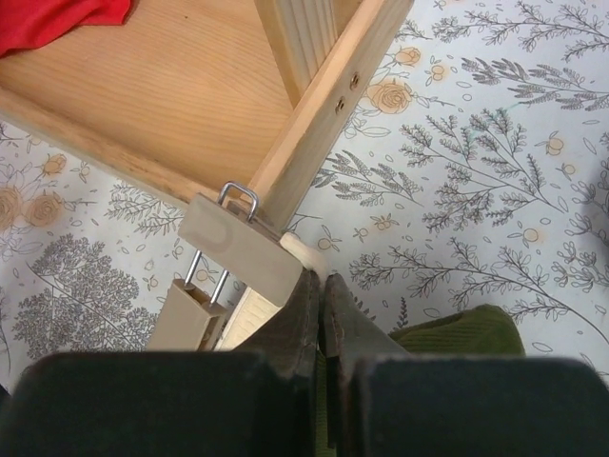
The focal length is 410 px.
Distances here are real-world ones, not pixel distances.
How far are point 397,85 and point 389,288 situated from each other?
0.156m

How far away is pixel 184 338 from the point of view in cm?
16.9

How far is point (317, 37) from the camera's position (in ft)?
0.803

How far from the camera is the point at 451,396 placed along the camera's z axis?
0.031 metres

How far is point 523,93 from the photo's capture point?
0.291 metres

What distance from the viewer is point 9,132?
14.30 inches

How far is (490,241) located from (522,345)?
0.219ft

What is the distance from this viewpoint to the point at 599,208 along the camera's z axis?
0.256m

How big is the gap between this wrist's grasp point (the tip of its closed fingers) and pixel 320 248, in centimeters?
13.4

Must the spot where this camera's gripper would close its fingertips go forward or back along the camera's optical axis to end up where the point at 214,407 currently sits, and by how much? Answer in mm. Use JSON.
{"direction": "back", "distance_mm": 118}

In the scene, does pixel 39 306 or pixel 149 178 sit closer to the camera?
pixel 149 178

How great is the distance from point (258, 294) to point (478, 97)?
23.5 cm

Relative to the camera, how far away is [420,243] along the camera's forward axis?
0.271 metres

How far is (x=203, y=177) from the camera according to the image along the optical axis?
31.0 cm

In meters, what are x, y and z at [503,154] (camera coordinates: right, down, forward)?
(0.139, -0.051, 0.279)

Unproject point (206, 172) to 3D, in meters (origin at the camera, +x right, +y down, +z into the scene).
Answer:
(-0.073, -0.041, 0.311)

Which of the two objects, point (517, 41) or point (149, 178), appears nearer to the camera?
point (149, 178)

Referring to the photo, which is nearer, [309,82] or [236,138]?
[309,82]

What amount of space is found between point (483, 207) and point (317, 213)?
4.45 inches

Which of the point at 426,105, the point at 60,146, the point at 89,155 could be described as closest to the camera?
the point at 89,155

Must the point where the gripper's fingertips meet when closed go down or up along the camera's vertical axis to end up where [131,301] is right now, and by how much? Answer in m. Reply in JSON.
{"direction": "down", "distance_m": 0.032}

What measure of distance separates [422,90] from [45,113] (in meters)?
0.269

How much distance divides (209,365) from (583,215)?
0.963ft

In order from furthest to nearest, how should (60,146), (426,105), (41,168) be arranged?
(41,168)
(60,146)
(426,105)

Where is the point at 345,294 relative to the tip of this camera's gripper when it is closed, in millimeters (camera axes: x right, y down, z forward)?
(5, 0, -31)

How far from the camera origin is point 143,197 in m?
0.320

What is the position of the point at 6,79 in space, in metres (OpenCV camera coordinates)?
(-0.262, -0.131, 0.375)
